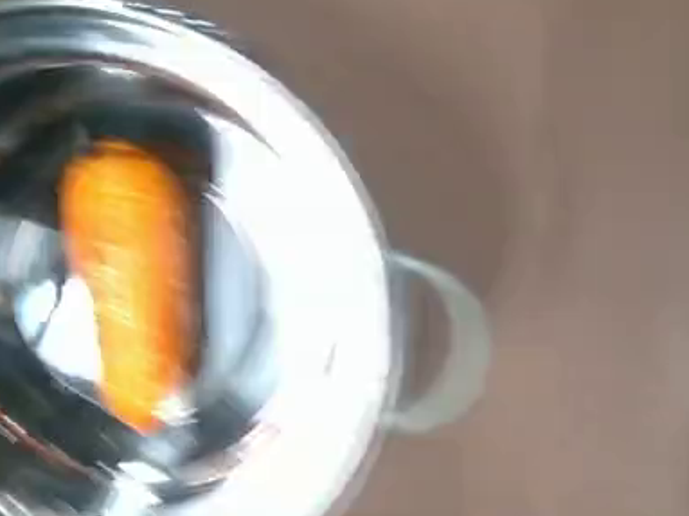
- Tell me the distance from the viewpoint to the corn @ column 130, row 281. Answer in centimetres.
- Somewhere near 32.5 centimetres.
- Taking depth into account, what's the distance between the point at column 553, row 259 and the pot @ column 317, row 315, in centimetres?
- ~14.5 centimetres
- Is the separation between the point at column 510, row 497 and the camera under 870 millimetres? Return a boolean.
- true
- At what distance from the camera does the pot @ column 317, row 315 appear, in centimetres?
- 34.6 centimetres.
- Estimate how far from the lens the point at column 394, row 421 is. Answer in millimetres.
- Roughly 410 millimetres from the viewpoint.
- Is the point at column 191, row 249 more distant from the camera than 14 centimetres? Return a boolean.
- true
